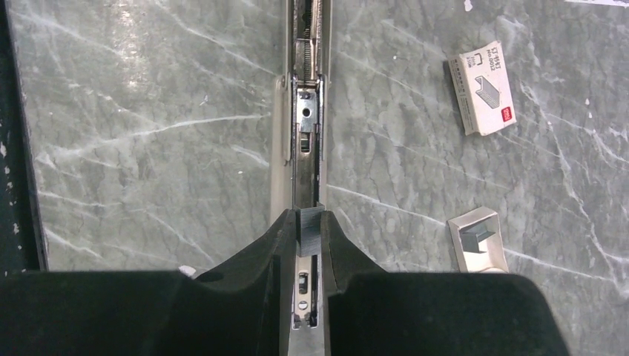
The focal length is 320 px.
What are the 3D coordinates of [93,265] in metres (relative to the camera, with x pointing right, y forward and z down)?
(-0.131, 0.183, 0.051)

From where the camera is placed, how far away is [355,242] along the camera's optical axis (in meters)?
0.22

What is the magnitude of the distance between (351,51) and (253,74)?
6.1 centimetres

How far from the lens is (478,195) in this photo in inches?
9.10

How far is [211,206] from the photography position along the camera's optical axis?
0.19 m

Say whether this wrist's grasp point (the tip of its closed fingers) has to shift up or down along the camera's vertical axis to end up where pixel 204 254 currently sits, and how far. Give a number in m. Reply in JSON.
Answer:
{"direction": "down", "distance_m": 0.029}

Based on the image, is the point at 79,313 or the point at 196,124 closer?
the point at 79,313

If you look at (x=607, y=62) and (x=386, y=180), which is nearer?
(x=386, y=180)

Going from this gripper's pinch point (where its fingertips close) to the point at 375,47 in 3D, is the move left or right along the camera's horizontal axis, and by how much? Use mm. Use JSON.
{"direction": "right", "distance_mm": 40}

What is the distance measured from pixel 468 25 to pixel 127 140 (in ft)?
0.72

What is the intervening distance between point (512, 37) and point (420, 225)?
0.14m

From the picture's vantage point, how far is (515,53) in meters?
0.22

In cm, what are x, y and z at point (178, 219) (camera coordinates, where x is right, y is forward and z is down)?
(-8.4, 19.0, 2.5)

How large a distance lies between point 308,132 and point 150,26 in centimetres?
10.3

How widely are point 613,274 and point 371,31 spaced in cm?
28.9

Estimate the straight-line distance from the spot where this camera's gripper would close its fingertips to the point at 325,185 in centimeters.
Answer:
5.4

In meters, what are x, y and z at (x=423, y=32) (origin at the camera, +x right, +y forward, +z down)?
(0.065, 0.203, -0.092)

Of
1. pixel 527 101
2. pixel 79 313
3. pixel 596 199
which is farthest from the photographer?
pixel 596 199

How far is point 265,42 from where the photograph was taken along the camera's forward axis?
0.605ft

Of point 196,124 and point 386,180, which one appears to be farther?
point 386,180

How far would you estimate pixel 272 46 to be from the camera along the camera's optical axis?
18.6 centimetres

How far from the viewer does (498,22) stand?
0.21 metres

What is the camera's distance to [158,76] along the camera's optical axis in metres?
0.18

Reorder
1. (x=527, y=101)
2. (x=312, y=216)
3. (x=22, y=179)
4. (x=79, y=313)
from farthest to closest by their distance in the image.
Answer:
(x=527, y=101) > (x=22, y=179) > (x=312, y=216) > (x=79, y=313)

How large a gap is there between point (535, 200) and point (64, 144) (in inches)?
12.25

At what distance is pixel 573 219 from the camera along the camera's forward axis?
0.25m

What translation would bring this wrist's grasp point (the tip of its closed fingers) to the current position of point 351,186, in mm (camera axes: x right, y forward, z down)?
(26, 60, -12)
